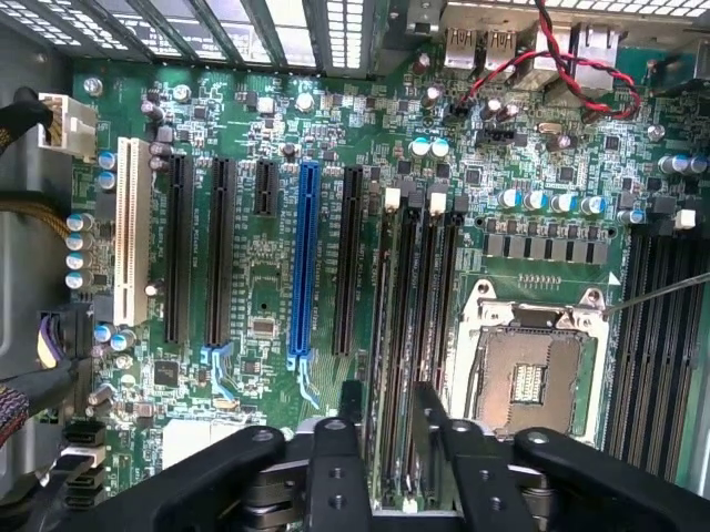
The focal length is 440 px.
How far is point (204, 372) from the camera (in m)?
0.219
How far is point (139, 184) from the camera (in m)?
0.197
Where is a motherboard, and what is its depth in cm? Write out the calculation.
Position in the image: (300, 237)
Edge pixels: (69, 275), (626, 278)
Size in pixels = √((626 - 69)² + (278 - 275)²) = 557 px
Physical size ≈ 27.2 cm
Depth = focal length · physical size / size in pixels = 440 · 27.2 / 557 = 21.5 cm
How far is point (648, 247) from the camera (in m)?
0.213
